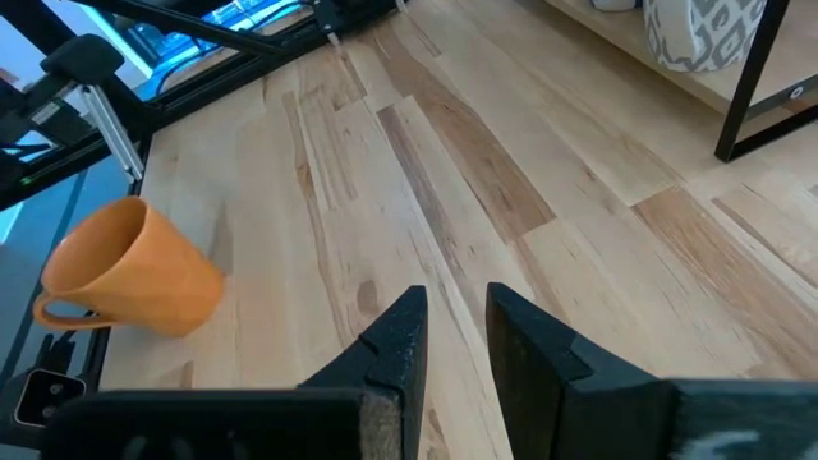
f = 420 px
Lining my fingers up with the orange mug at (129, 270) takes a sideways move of 0.212 meters to the left.
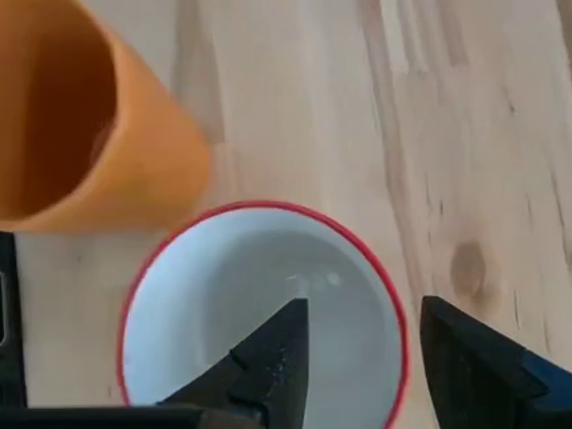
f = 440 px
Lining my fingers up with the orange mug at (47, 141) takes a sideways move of 0.137 meters to the left.
